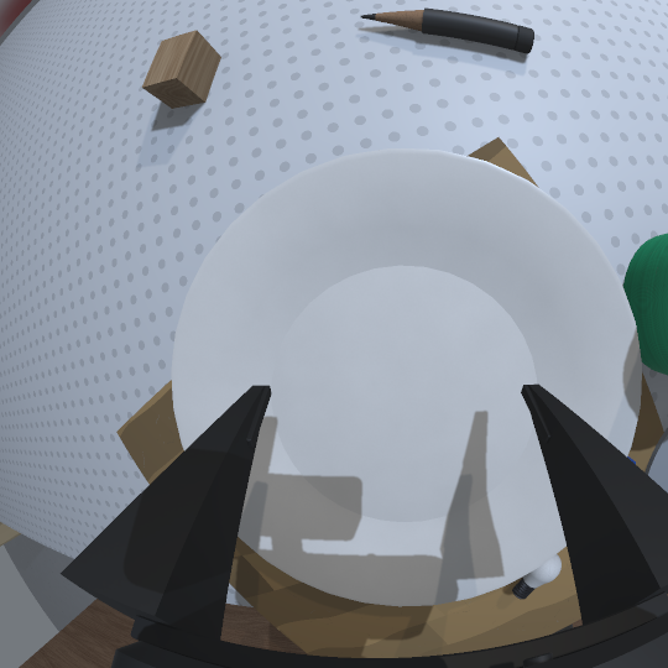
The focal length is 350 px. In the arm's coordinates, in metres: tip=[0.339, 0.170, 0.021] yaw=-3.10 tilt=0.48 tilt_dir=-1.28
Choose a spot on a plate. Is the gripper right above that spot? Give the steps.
Plate: at (405, 370)
Spot straight below the gripper: (404, 368)
Offset right in the picture ~ 0.001 m
Offset up in the picture ~ -0.001 m
Picture right, in the arm's axes = (cos(yaw), sin(yaw)) = (cos(-3.10), sin(-3.10)) = (-0.999, -0.042)
Picture up, in the arm's axes = (-sin(yaw), cos(yaw)) = (0.042, -0.999)
Move = offset right * picture right + offset up * picture up = 0.001 * (-0.999, -0.042) + (-0.001) * (0.042, -0.999) = (-0.001, 0.001) m
Goal = tip + move = (0.339, 0.170) + (-0.001, 0.001) = (0.338, 0.171) m
Distance to move = sqrt((-0.001)**2 + 0.001**2) = 0.001 m
Lined up (within 0.02 m)? 0.001 < 0.02, so yes
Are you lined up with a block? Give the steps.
Block: at (182, 71)
Spot straight below the gripper: (404, 368)
Offset right in the picture ~ -0.122 m
Offset up in the picture ~ 0.170 m
Picture right, in the arm's axes = (cos(yaw), sin(yaw)) = (cos(-3.10), sin(-3.10)) = (-0.999, -0.042)
Picture up, in the arm's axes = (-sin(yaw), cos(yaw)) = (0.042, -0.999)
Move = offset right * picture right + offset up * picture up = -0.122 * (-0.999, -0.042) + 0.170 * (0.042, -0.999) = (0.129, -0.165) m
Goal = tip + move = (0.339, 0.170) + (0.129, -0.165) = (0.468, 0.005) m
Distance to move = sqrt(0.129**2 + (-0.165)**2) = 0.209 m
Lined up (within 0.02 m)? 0.209 >= 0.02, so no
